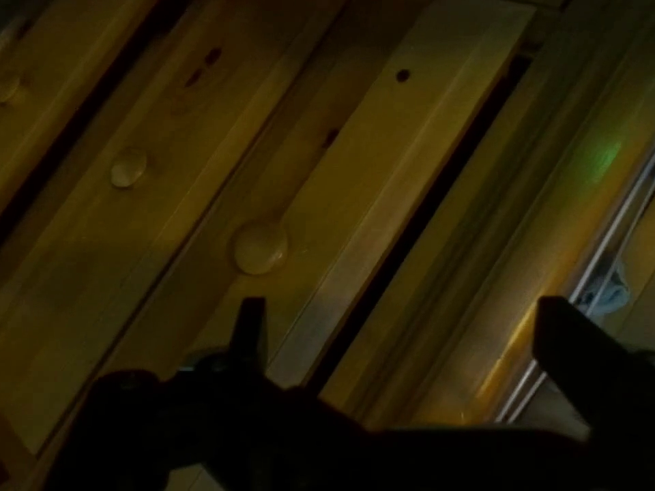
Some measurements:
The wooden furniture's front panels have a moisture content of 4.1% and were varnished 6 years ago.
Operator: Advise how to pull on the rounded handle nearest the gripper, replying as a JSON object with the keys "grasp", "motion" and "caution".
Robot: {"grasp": "close the fingers around the sides of the knob", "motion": "pull slowly straight out from the front panel", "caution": "avoid scraping the wood with the fingertips"}
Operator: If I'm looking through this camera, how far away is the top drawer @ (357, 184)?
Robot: About 380 mm
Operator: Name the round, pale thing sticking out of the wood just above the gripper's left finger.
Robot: a wooden knob
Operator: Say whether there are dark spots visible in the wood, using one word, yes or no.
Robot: Yes
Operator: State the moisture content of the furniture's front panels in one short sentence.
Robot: The front panels have a moisture content of 4.1%.
